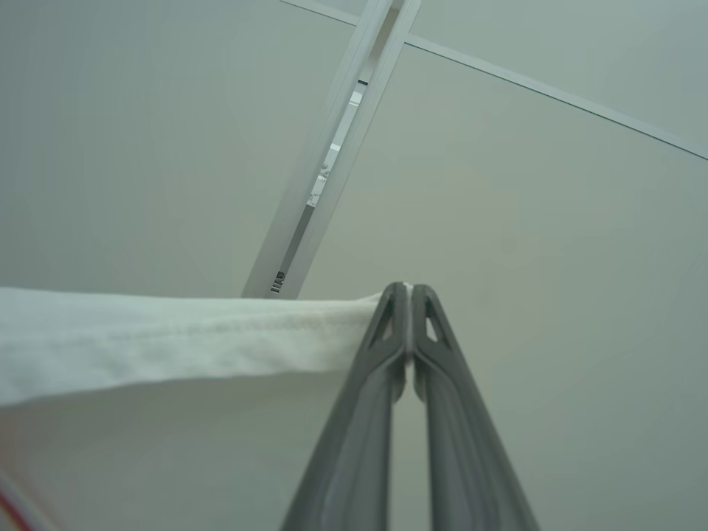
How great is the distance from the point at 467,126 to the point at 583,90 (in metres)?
0.207

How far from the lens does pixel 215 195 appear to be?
0.672 m

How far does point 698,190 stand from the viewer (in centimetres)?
56.3

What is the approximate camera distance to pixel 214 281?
2.147 feet

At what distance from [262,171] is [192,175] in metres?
0.121

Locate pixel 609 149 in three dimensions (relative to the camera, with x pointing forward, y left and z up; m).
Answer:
(0.584, -0.447, 0.204)

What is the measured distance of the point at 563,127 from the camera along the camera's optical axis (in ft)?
1.942

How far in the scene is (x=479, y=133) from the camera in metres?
0.618

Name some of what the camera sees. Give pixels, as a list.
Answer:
- white sleeve (147, 332)

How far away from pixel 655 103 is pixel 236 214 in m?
0.760

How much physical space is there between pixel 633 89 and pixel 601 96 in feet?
0.209

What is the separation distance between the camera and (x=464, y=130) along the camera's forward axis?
618 mm

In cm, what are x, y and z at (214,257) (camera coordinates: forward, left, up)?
(65.8, 23.8, 1.5)

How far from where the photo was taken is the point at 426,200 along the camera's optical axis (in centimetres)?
60.1

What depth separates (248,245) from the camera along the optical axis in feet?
2.159
